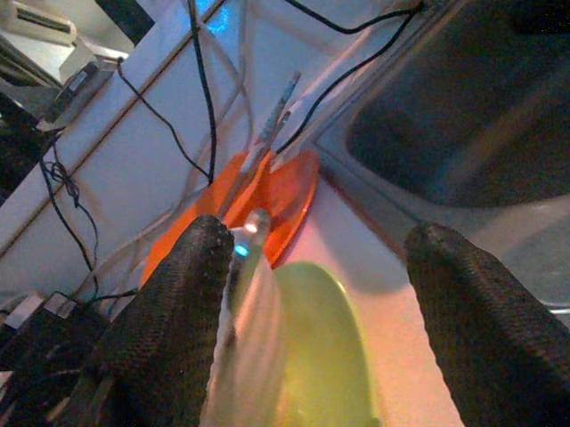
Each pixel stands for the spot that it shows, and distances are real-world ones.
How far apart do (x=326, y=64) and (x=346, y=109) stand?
0.107m

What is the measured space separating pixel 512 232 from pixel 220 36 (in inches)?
17.71

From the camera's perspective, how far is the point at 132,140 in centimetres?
51.0

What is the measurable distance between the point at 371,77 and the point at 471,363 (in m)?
0.455

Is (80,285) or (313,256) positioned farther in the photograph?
(80,285)

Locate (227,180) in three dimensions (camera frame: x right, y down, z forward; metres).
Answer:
(-0.072, -0.045, 0.429)

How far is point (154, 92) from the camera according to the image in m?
0.489

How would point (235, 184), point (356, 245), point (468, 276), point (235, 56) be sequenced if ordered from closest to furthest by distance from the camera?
point (468, 276), point (356, 245), point (235, 184), point (235, 56)

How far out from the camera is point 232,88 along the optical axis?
0.510m

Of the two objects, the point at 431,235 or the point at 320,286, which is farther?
the point at 320,286

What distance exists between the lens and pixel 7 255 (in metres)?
0.557

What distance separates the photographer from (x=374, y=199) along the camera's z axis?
0.875 feet

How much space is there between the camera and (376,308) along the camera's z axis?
191 mm

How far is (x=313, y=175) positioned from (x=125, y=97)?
0.294 meters

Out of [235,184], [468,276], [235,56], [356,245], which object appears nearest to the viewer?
[468,276]

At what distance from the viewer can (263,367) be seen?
136mm

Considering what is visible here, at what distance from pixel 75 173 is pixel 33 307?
205 millimetres

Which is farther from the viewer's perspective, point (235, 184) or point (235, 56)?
point (235, 56)

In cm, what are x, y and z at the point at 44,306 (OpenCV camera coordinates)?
(-35.4, 13.0, 52.1)

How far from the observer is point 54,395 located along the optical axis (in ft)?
1.412

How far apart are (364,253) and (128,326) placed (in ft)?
0.611

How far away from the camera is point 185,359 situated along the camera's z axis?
0.068m

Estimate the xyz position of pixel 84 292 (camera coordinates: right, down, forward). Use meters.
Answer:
(-0.333, 0.122, 0.585)
